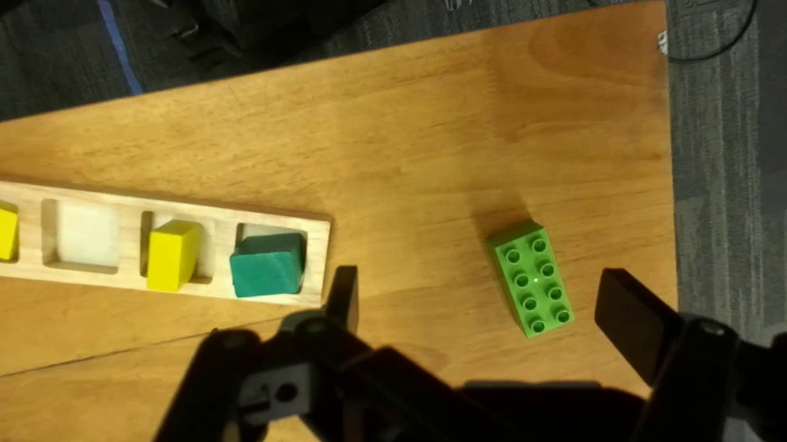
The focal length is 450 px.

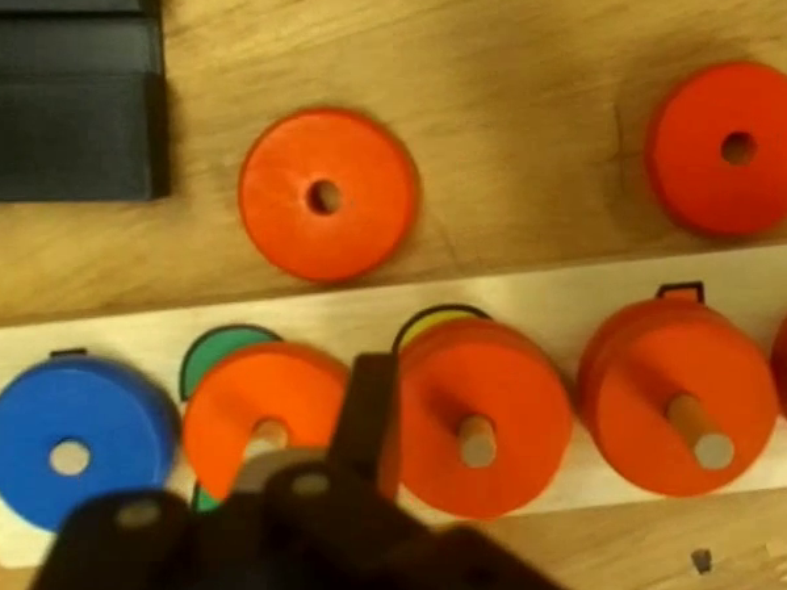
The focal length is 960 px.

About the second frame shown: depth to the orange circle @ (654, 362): 0.190 metres
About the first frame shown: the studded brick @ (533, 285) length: 0.066 metres
